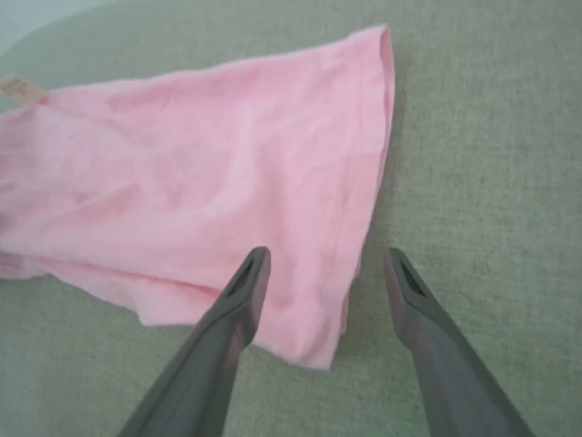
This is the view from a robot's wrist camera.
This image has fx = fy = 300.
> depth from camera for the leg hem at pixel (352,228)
123 mm
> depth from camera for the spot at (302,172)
143 mm
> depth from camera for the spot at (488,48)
145 mm
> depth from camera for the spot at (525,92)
127 mm
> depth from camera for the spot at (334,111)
147 mm
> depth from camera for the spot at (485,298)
106 mm
